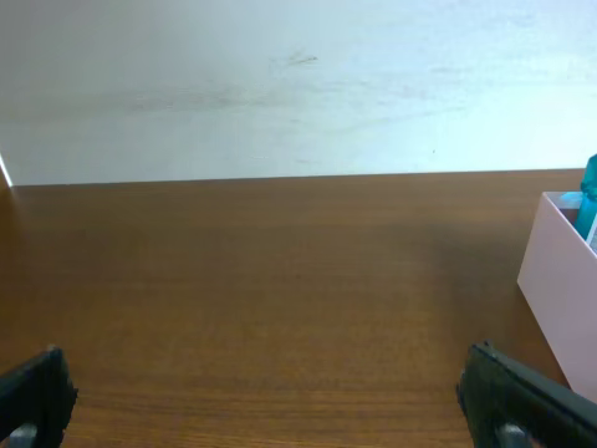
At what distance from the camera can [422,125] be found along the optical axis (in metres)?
0.584

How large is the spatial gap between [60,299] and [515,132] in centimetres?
61.1

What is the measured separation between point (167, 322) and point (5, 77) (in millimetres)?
497

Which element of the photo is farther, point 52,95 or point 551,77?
point 52,95

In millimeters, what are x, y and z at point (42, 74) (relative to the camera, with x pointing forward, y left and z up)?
(569, 379, 223)

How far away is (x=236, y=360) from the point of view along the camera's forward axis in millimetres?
318

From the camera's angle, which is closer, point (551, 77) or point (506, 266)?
point (506, 266)

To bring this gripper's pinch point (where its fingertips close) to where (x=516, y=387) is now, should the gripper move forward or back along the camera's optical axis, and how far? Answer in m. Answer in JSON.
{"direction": "back", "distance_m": 0.017}

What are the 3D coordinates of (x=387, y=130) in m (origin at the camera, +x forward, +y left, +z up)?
(0.589, -0.126, 0.135)

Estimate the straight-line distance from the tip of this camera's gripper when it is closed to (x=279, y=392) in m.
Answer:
0.214

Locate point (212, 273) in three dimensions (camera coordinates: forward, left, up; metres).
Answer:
(0.420, 0.091, -0.052)

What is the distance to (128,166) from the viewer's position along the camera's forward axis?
25.13 inches

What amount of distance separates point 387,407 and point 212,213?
34.6 centimetres

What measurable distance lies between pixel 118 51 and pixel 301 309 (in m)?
0.448

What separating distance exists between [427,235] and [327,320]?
17.8 cm

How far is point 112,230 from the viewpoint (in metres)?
0.512

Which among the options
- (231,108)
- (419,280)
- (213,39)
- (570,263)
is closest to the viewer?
(570,263)

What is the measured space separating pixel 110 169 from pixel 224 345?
1.447 ft

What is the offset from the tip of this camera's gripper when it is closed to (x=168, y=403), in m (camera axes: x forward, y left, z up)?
(0.189, 0.086, -0.096)

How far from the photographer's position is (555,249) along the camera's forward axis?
313mm

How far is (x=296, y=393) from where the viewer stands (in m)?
0.289

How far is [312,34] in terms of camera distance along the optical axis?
20.88 inches

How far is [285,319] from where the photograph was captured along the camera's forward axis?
0.356 metres

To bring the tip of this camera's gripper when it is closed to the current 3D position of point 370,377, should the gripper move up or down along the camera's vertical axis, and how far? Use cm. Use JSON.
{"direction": "down", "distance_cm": 7.9}

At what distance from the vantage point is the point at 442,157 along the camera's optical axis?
0.606 m

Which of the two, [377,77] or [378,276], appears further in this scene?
[377,77]

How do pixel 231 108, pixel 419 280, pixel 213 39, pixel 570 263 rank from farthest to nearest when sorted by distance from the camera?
1. pixel 231 108
2. pixel 213 39
3. pixel 419 280
4. pixel 570 263
